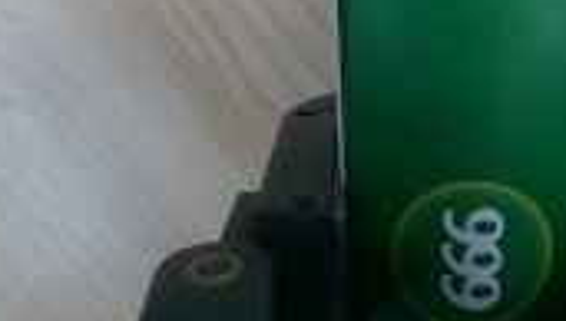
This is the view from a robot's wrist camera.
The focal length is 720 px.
Question: What is the distance between the camera and the green box at [481, 51]? Use a full sentence.
Answer: The depth of the green box at [481, 51] is 72 millimeters.

Question: please estimate depth for pixel [422, 11]
Use a full sentence.
Answer: The estimated depth of pixel [422, 11] from the camera is 71 millimeters.

Question: Report the depth value at pixel [474, 120]. Use a full sentence.
Answer: Pixel [474, 120] has a depth from the camera of 75 millimeters.

Question: Give the 3D distance separating pixel [422, 11] and the green box at [481, 51]. Use a full sentence.
Answer: Going straight from pixel [422, 11] to the green box at [481, 51] covers 7 millimeters.

Question: Does pixel [134, 114] appear deeper in the image than pixel [541, 24]? (Y/N)
Answer: Y

Question: Depth of pixel [18, 11] from the viewer? Use a full sentence.
Answer: Pixel [18, 11] lies at roughly 224 millimeters from the camera.

Question: How far away does pixel [438, 259] sit from the point where this was shot? Use a full sentence.
Answer: Looking through the camera, pixel [438, 259] is about 81 millimeters away.

